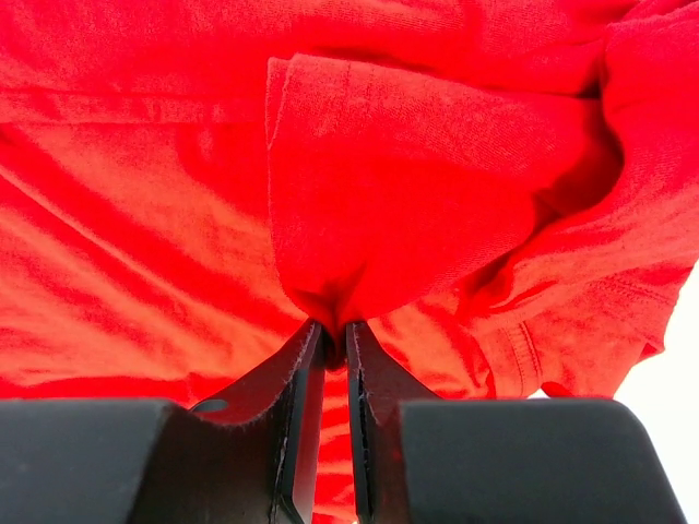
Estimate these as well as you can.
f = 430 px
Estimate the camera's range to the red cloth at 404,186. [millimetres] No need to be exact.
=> 164 millimeters
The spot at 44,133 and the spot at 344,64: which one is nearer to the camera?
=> The spot at 344,64
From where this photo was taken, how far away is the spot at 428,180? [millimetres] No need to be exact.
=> 164 millimeters
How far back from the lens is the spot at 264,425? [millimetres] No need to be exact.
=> 76 millimeters
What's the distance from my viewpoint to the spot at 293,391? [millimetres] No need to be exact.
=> 102 millimeters
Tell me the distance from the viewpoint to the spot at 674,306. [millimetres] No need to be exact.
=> 202 millimeters
